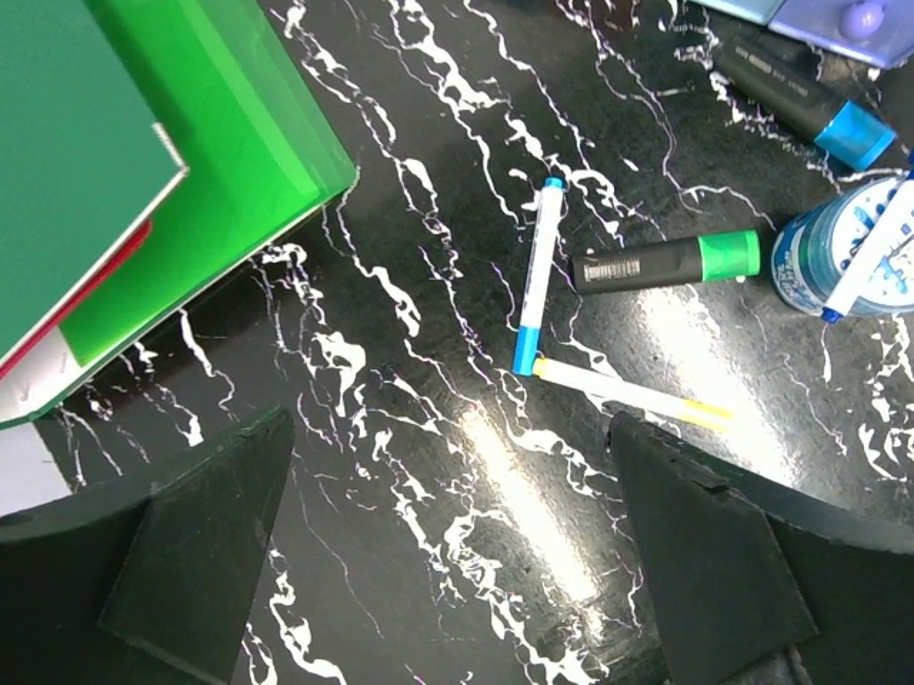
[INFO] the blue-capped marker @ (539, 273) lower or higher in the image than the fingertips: Higher
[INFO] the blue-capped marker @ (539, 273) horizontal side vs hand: Right
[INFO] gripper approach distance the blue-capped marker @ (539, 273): 17.7 centimeters
